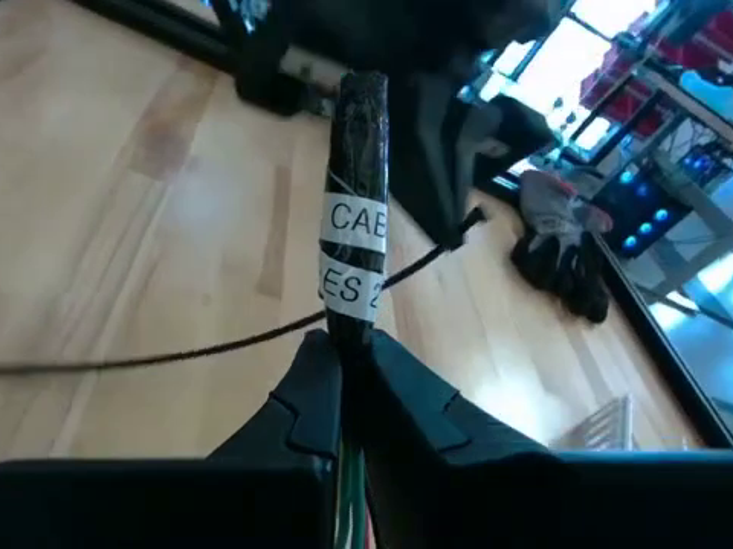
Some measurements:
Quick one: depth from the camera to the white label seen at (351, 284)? 9.2 centimeters
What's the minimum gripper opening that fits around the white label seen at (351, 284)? 1.2 centimeters
